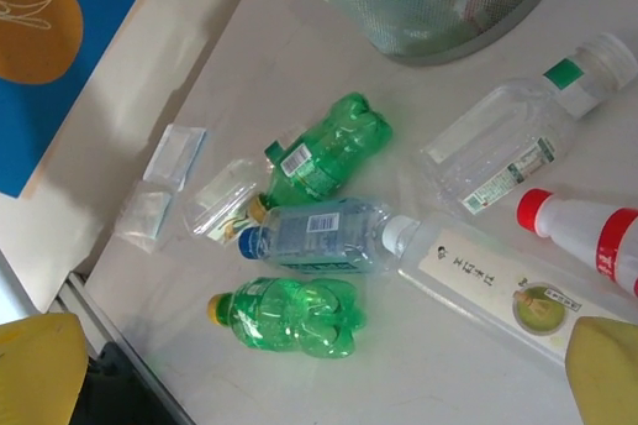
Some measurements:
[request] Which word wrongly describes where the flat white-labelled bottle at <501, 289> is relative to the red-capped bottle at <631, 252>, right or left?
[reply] right
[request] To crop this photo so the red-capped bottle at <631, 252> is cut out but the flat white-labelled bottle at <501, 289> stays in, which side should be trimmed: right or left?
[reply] right
